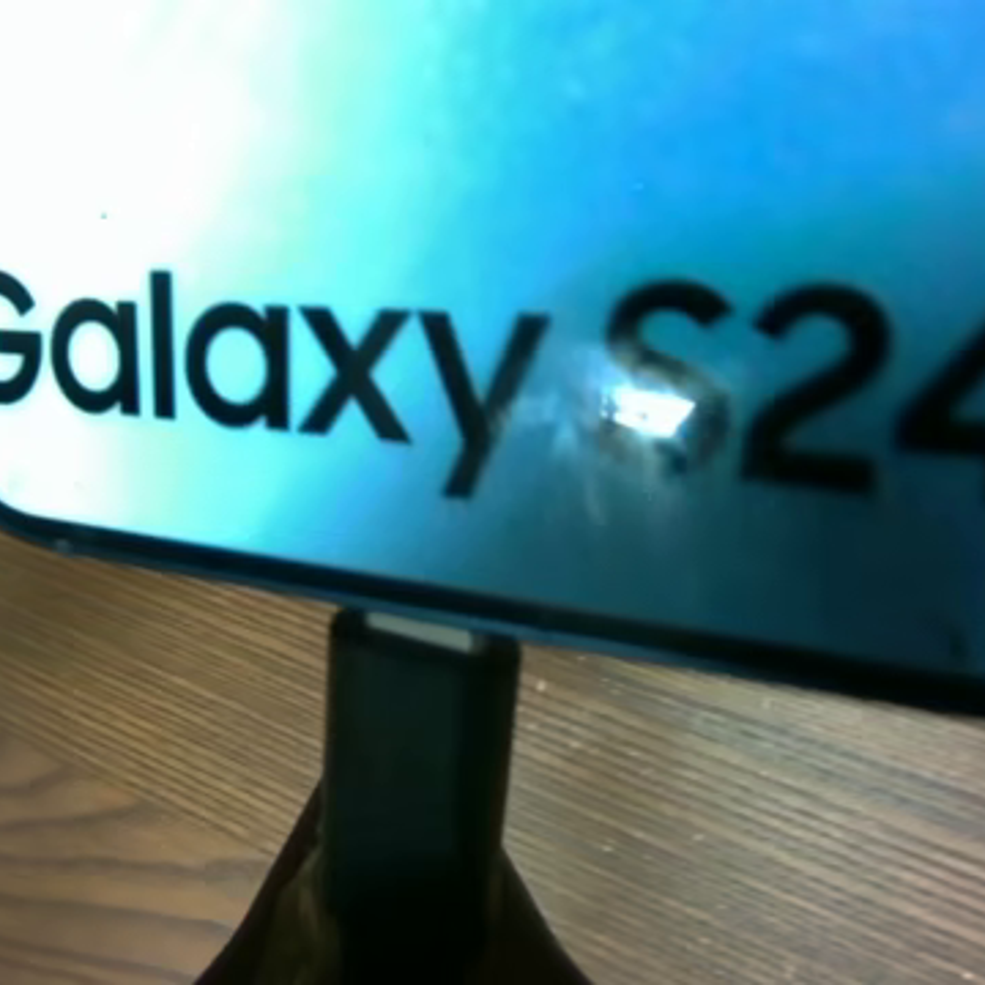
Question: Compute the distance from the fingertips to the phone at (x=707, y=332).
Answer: 67 millimetres

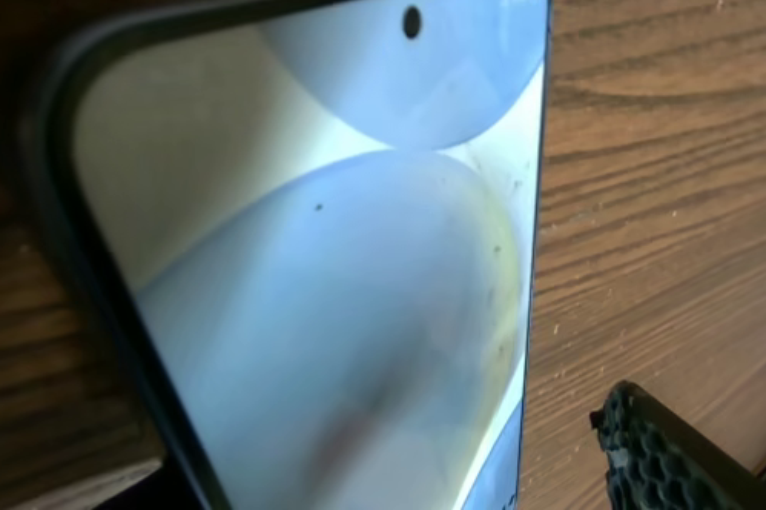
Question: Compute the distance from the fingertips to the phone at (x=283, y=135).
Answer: 60 millimetres

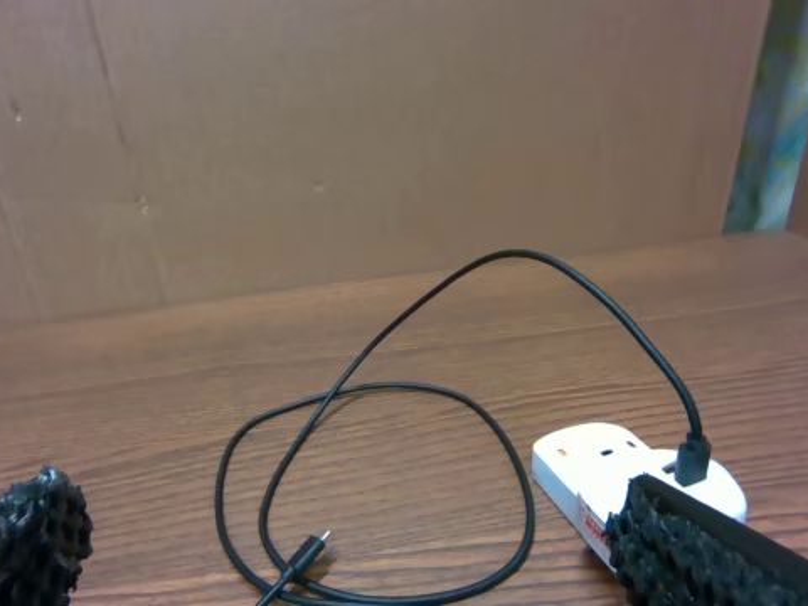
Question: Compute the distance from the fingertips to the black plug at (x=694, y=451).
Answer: 206 millimetres

